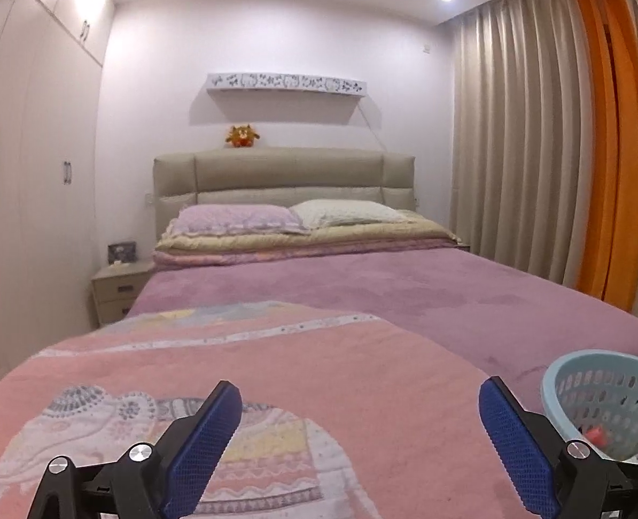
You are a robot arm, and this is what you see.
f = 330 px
camera range to the surface at 128,179 (meters) = 2.02
camera range to the surface at 271,250 (meters) = 1.62
camera range to the surface at 400,20 (meters) = 2.29
camera range to the surface at 463,137 (meters) = 2.44
camera range to the surface at 632,172 (meters) = 1.09
camera range to the surface at 366,341 (meters) = 0.35
distance camera to the surface at 142,318 (meters) = 0.42
